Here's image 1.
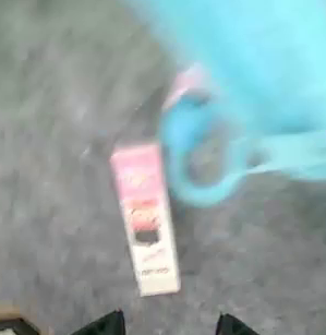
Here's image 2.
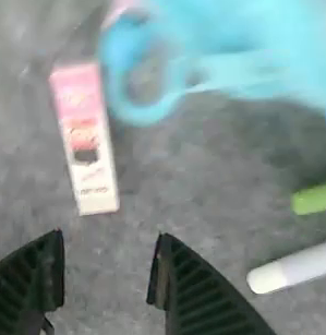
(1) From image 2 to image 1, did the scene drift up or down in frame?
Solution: down
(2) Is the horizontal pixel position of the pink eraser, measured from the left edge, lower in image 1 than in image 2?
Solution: no
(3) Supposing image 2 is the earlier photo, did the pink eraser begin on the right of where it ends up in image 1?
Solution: no
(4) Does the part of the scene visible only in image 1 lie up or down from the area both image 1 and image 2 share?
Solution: up
